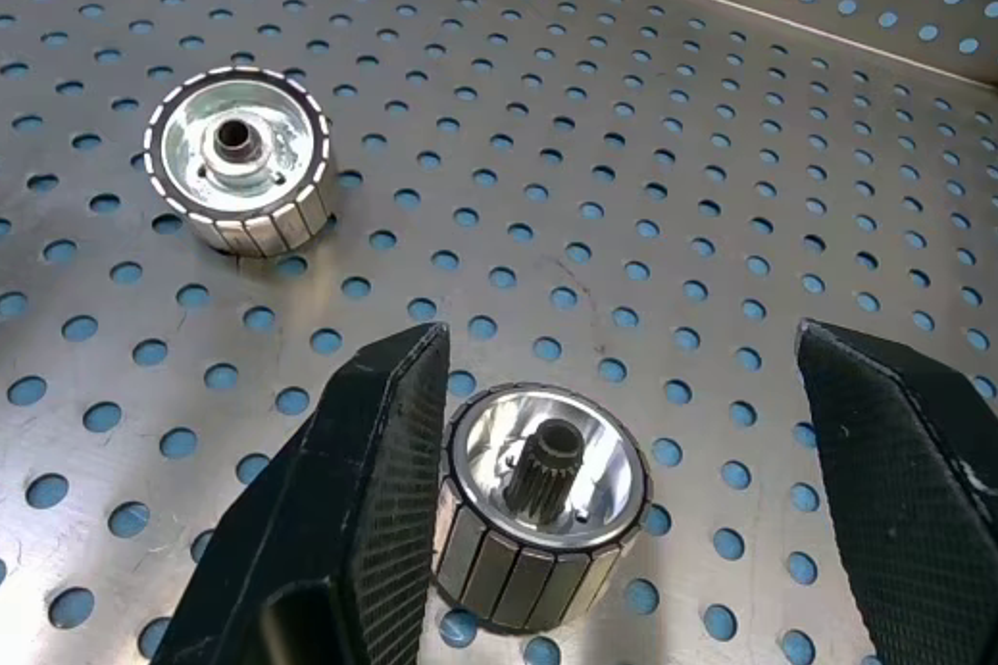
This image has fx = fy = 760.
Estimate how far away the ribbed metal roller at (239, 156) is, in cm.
16.3
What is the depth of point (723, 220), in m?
0.207
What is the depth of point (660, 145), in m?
0.220
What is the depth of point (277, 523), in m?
0.064
